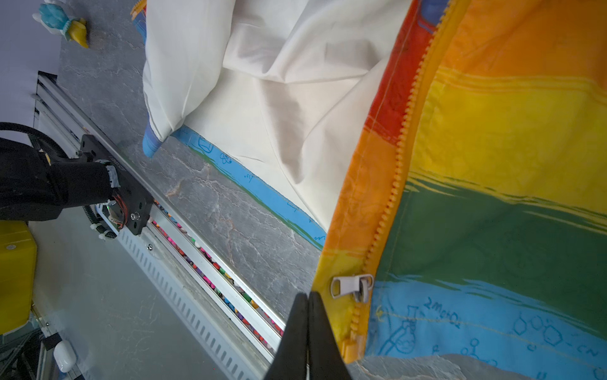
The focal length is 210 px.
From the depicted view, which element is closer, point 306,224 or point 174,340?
point 306,224

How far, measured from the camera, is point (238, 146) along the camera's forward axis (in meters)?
0.243

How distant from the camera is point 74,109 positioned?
0.395m

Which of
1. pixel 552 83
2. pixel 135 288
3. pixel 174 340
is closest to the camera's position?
pixel 552 83

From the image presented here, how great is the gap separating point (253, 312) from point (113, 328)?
1.152 feet

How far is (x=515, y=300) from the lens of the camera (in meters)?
0.145

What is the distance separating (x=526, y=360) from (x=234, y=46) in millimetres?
326

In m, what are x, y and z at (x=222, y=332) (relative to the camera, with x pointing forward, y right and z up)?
(0.286, -0.113, -0.188)

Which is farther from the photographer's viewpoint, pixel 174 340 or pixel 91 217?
pixel 91 217

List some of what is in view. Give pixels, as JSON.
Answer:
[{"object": "small slider", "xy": [352, 286]}]

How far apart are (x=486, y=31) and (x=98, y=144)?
0.523 metres

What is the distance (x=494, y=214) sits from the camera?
0.143 metres

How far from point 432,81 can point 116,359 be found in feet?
2.116

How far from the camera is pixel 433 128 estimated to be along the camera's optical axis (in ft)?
0.475

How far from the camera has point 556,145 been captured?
0.128 m

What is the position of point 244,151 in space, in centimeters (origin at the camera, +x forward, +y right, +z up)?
(24.1, -7.0, 3.4)

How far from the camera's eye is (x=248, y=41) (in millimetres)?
199

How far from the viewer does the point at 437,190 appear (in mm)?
148
